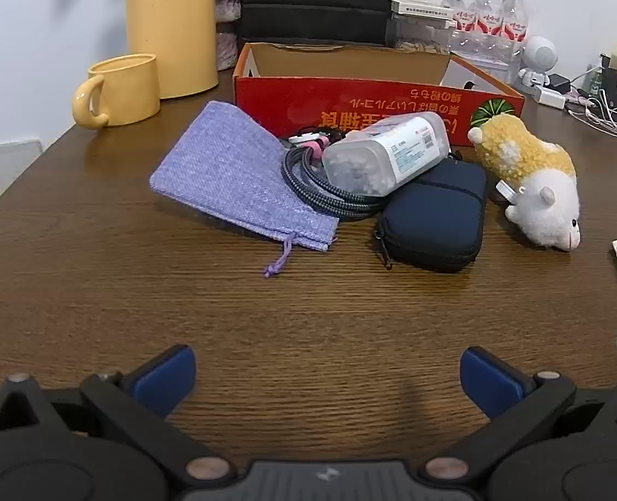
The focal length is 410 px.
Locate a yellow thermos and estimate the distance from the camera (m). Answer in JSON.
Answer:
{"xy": [173, 1], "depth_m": 0.464}

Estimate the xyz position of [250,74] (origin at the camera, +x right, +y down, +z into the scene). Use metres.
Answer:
(-0.076, -0.224, 0.482)

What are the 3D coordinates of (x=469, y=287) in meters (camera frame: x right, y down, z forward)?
(0.106, 0.024, 0.253)

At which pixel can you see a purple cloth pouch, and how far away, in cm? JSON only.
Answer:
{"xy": [241, 176], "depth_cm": 28.7}

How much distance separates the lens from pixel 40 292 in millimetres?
234

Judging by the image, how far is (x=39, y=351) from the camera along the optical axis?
197 millimetres

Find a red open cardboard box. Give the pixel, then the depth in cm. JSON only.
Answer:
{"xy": [383, 105], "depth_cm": 40.1}

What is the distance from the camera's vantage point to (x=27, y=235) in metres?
0.28

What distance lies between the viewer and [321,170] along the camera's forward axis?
34.4 centimetres

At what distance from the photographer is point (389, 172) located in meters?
0.27

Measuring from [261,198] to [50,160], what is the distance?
0.992ft

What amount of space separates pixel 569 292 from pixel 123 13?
0.91 meters

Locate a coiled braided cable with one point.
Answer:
(323, 187)

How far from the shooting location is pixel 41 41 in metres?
0.70

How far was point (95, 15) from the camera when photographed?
685mm

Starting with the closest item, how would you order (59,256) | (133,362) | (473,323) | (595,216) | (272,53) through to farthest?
(133,362)
(473,323)
(59,256)
(595,216)
(272,53)

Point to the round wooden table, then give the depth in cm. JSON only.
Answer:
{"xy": [110, 296], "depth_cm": 23.6}

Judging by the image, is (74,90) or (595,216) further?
(74,90)

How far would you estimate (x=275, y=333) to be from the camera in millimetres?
220

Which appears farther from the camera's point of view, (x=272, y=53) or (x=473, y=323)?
(x=272, y=53)

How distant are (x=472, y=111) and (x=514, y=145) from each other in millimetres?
119

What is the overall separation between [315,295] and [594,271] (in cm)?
22.7

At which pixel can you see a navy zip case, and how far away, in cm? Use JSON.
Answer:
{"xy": [438, 214], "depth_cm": 26.9}
